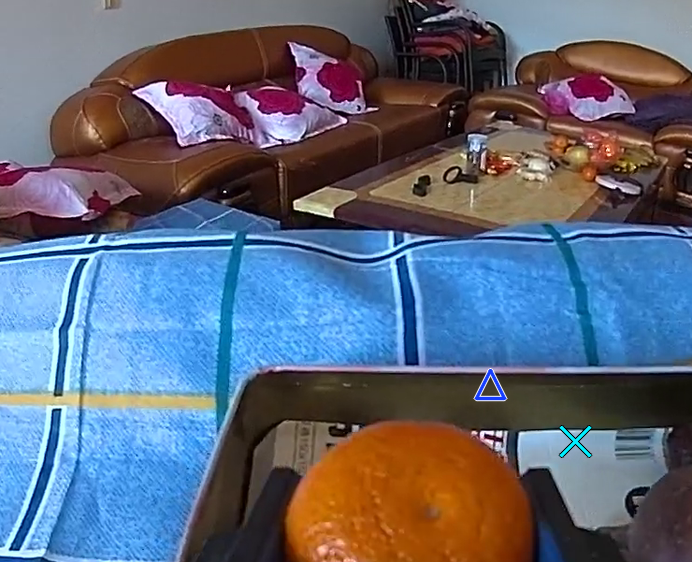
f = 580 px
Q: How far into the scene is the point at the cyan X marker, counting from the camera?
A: Approximately 8 in.
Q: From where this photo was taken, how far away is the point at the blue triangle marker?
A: Looks like 8 in.
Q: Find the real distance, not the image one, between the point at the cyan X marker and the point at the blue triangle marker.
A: About 2 in apart.
